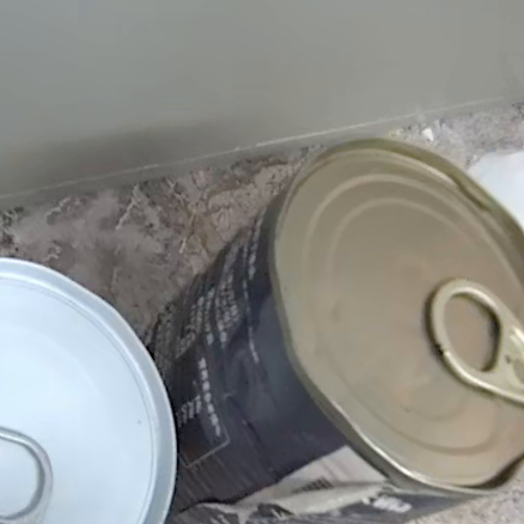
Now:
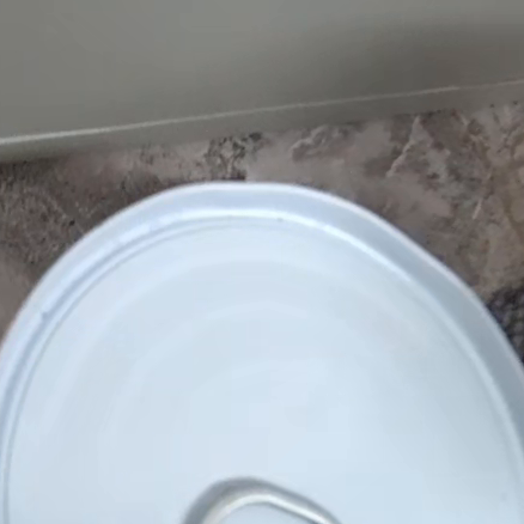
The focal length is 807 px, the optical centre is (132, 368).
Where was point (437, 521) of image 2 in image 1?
[97, 438]
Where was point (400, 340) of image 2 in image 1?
[72, 340]
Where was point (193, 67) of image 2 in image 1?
out of view
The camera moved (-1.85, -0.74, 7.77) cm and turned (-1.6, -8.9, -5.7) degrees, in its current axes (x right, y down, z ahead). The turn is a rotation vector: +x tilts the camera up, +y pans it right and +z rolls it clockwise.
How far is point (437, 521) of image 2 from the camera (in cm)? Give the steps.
Match in image 1: (97, 438)
Lens distortion: small, but non-square pixels can throw off triangulation
Depth by eye ≈ 9.8 cm
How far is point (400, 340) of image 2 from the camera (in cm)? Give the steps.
Match in image 1: (72, 340)
Lens distortion: small
With the camera's turn undone = (72, 340) rotated by (1.6, 8.9, 5.7) degrees = (202, 318)
Disparity in x = 202 - 400 = -198 px
Pixels from centre = 202 - 132 = 70 px
Depth = (focal length × move right - pixels from centre × move ahead) / disparity = (807 × (-1.85) - 70 × 7.77) / (-198) = (-1492.95 - 543.9) / (-198) = -2036.85 / (-198) = 10.3 cm
